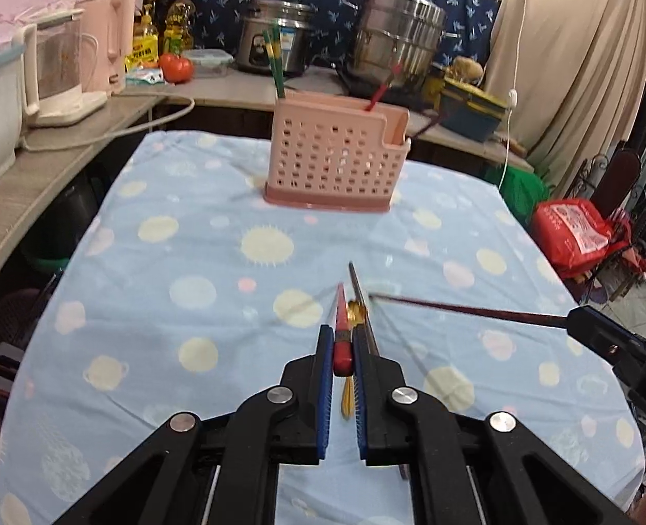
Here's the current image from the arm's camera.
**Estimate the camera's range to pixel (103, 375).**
About 21.0 cm from the camera.

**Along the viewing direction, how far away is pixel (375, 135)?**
37.4 cm, roughly.

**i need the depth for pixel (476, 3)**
Pixel (476, 3) sits about 86.0 cm away.

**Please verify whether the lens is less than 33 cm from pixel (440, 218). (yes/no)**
no

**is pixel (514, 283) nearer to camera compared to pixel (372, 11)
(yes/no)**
yes

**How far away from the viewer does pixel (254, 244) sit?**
It's 36.3 cm away.

